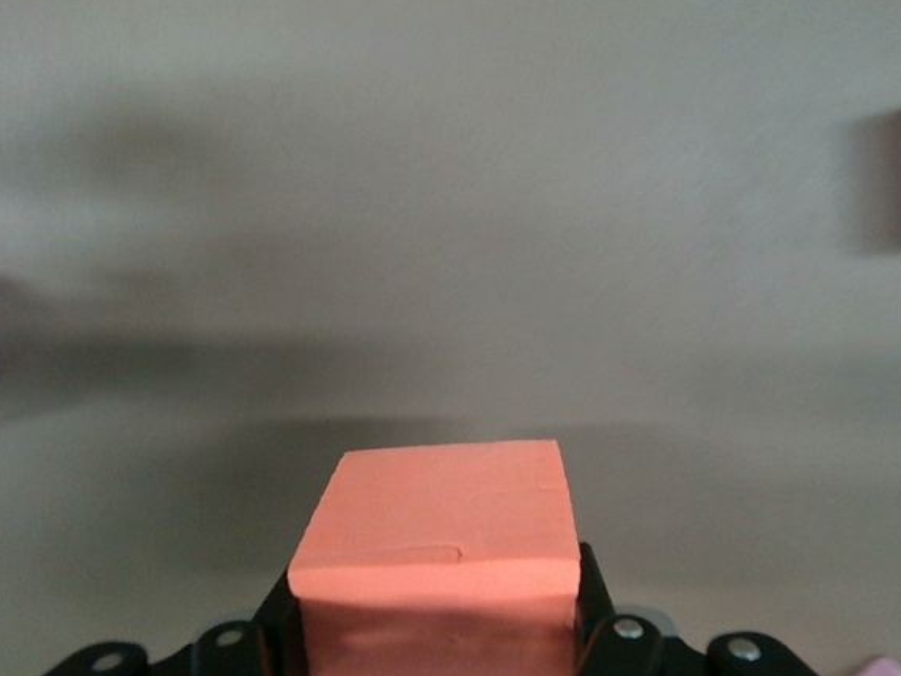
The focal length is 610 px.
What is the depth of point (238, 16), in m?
0.264
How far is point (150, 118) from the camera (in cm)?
27.1
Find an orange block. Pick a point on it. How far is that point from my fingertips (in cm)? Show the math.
Where the fingertips would meet: pixel (446, 566), depth: about 16.4 cm
Orange block: pixel (436, 569), depth: about 12.3 cm
Ahead = object depth - fingertip depth = 12.3 - 16.4 = -4.1 cm
Right of the fingertips: about 0.1 cm
Down from the fingertips: about -1.4 cm
Total distance = sqrt(ahead^2 + right^2 + down^2) = sqrt((-4.1)^2 + 0.1^2 + (-1.4)^2) = 4.3 cm
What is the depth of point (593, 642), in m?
0.110
